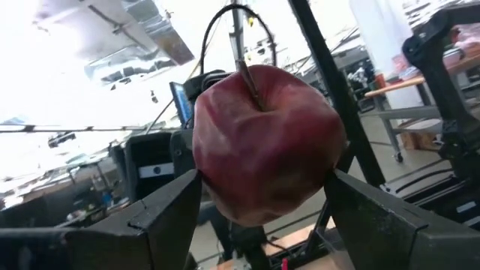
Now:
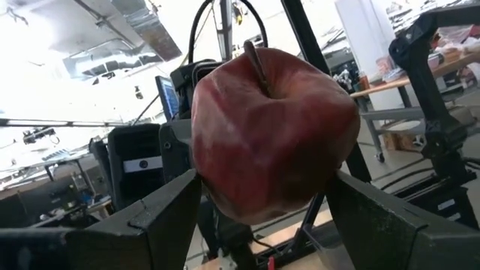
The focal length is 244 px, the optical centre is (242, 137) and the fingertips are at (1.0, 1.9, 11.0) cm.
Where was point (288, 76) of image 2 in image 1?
[278, 91]
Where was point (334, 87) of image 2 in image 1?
[318, 100]
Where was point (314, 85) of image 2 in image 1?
[300, 99]
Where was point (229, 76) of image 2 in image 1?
[224, 92]
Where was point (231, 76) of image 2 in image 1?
[225, 92]
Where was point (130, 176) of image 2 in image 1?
[145, 181]
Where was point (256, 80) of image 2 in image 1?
[249, 95]
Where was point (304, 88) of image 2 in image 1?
[291, 102]
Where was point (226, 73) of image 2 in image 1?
[221, 90]
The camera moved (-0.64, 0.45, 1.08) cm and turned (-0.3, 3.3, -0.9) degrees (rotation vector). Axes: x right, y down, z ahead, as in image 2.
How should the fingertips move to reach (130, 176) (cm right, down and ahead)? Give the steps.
Match in image 1: (145, 181)
Lens distortion: small
Corrected for the turn = (145, 181) rotated by (0.3, -3.3, 0.9) degrees = (128, 179)
Parallax in y = 179 − 176 = 3 px, too small to triangulate
Depth ≈ 18.6 cm
Right of the camera = (x − centre x) × depth / focal length = (130 − 242) × 18.6 / 244 = -8.5 cm
Down from the camera = (y − centre y) × depth / focal length = (176 − 137) × 18.6 / 244 = 3.0 cm
Offset = (right, down, depth) − fingertips = (-8.5, 3.0, 18.6) − (1.0, 1.9, 11.0) = (-9.5, 1.1, 7.6) cm
Would the fingertips close on that exact spot? no
